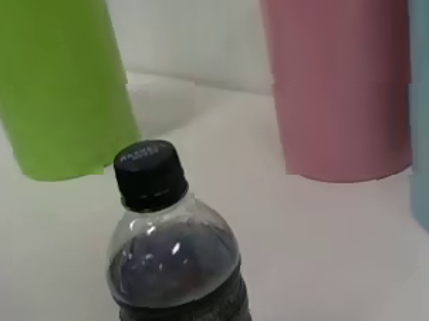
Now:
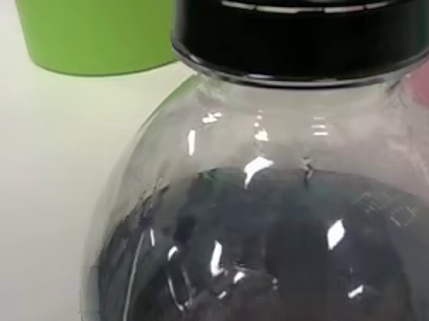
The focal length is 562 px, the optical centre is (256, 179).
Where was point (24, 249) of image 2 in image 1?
[53, 296]
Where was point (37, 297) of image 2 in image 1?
[67, 319]
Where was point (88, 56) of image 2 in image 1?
[65, 165]
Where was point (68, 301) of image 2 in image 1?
[86, 318]
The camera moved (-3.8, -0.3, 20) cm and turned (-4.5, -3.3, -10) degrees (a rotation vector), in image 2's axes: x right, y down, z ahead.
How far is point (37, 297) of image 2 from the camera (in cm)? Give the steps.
Match in image 1: (67, 319)
Lens distortion: small
Without the rotation = (67, 319) rotated by (4.5, 3.3, 10) degrees = (88, 240)
Disparity in y = 240 - 297 = -57 px
Pixels from centre = 240 - 179 = 61 px
Depth = (focal length * move down - pixels from centre * move ahead) / disparity = (562 * (-0.3) - 61 * 20) / (-57) = (-168.6 - 1220) / (-57) = -1388.6 / (-57) = 24.4 cm
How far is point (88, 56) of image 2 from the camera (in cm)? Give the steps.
Match in image 1: (65, 165)
Lens distortion: small
Without the rotation = (65, 165) rotated by (4.5, 3.3, 10) degrees = (108, 92)
Disparity in y = 92 - 56 = 36 px
Pixels from centre = 92 - 179 = -87 px
Depth = (focal length * move down - pixels from centre * move ahead) / disparity = (562 * (-0.3) - (-87) * 20) / 36 = (-168.6 - (-1740)) / 36 = 1571.4 / 36 = 43.7 cm
